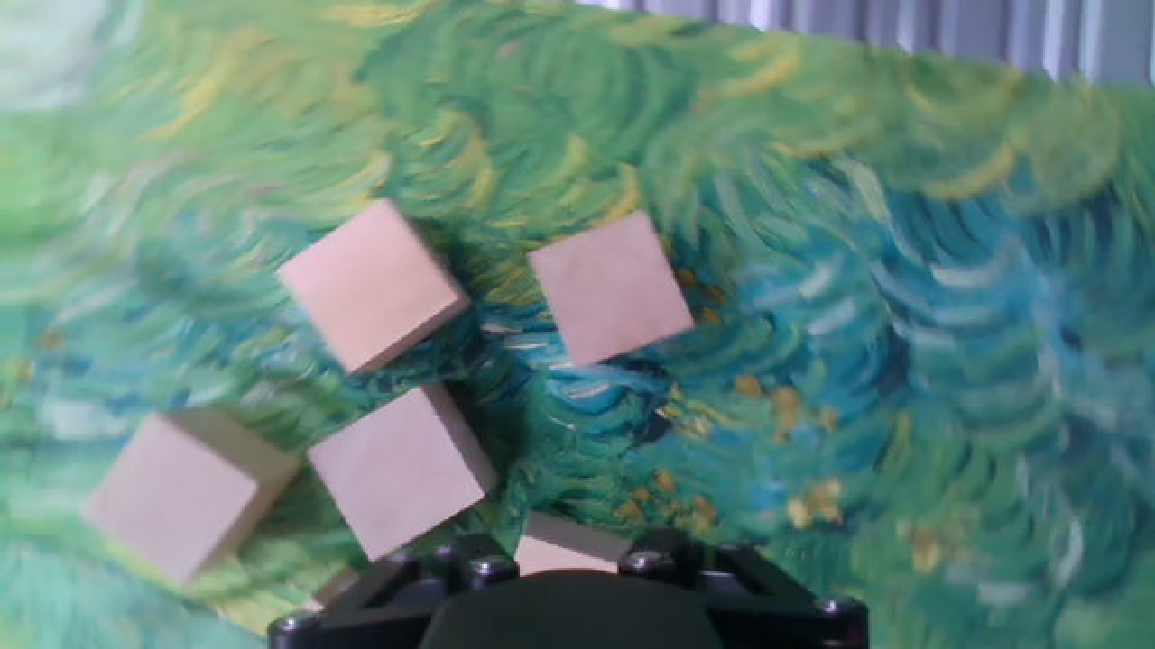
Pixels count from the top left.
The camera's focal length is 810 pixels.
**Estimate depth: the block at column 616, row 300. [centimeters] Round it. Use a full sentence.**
The depth of the block at column 616, row 300 is 37 centimeters.

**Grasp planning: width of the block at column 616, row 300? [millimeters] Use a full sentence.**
From the image, the width of the block at column 616, row 300 is estimated at 57 millimeters.

